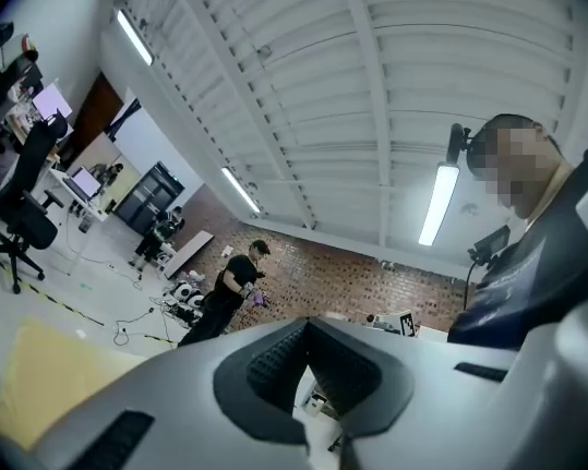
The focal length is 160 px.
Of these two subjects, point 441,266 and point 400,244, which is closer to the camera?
point 441,266

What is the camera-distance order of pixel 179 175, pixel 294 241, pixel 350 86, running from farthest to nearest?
pixel 179 175
pixel 294 241
pixel 350 86

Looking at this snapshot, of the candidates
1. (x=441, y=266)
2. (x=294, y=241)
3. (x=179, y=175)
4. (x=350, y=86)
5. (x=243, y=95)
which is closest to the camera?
(x=350, y=86)

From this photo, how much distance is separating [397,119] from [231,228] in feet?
14.721

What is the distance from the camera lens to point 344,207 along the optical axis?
268.9 centimetres

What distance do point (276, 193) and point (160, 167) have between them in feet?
22.638

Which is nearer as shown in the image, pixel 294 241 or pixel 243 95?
pixel 243 95

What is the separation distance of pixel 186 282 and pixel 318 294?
2737mm

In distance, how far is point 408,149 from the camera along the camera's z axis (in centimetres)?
139.0

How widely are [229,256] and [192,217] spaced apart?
362.7 cm

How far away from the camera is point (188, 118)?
2.432 meters

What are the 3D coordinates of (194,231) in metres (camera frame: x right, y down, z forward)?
(-3.530, -0.121, 5.437)

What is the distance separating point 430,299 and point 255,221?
4.107m

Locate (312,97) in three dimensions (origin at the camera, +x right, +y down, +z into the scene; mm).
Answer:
(176, -1473, 1460)

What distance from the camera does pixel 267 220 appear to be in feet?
13.892

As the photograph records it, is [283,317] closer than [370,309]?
No

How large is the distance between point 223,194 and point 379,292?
3.956 m

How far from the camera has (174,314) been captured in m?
2.191

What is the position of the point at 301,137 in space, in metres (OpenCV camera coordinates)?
(0.087, -1.277, 1.983)

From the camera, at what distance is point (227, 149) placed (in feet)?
9.580

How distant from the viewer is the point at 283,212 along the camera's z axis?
12.710 ft

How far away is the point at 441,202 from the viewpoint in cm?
121.1

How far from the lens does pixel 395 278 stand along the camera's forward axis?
225.5cm
